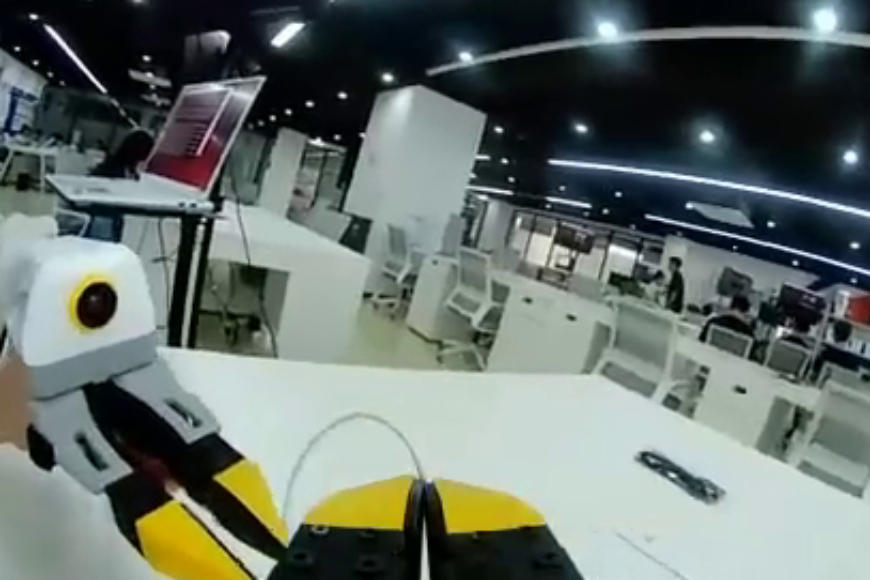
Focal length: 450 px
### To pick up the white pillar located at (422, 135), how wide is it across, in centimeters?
129.8 cm

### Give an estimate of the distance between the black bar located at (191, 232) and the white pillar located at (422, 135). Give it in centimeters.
436.0 cm

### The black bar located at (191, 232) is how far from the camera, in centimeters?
90.9 cm

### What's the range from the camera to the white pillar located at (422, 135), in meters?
4.937 m

